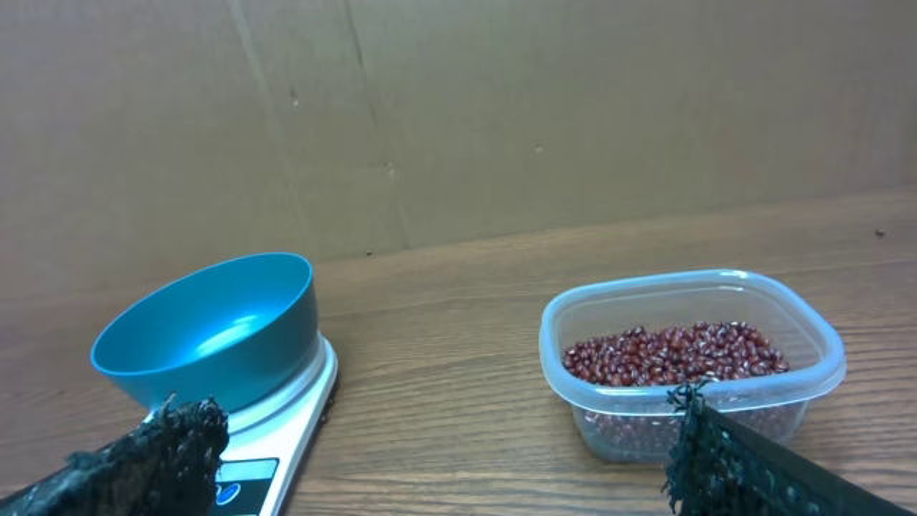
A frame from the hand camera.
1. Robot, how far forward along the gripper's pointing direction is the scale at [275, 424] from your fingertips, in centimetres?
18.8
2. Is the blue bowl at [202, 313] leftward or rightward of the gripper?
left
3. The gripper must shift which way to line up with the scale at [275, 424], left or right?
left
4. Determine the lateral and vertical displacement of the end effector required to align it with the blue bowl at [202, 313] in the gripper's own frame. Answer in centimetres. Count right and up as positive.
(-23.6, -15.5)
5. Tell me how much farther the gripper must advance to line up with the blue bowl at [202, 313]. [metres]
0.295
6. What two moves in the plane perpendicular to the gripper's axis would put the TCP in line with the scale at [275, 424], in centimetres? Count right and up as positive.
(-13.4, -18.6)
